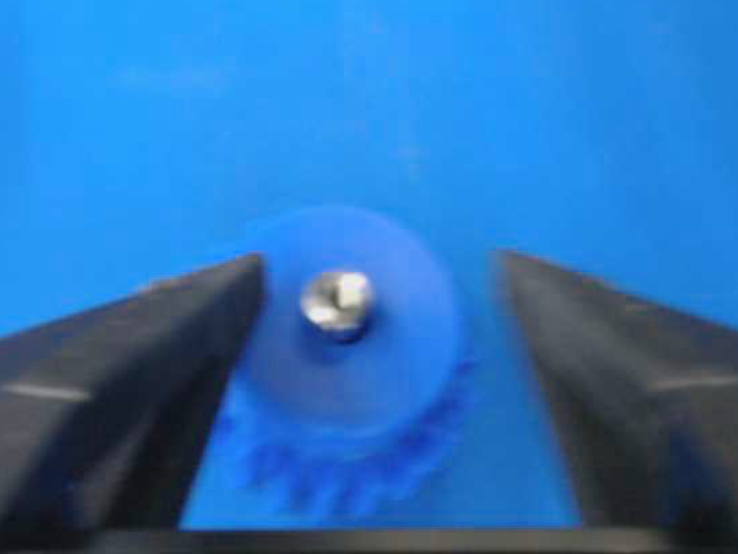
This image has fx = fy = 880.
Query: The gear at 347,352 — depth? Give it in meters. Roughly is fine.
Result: The gear at 347,352 sits about 0.17 m away.
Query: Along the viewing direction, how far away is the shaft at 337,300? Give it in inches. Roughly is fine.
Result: I'd estimate 6 in.
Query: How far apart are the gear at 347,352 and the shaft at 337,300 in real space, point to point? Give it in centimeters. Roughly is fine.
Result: Around 1 cm.
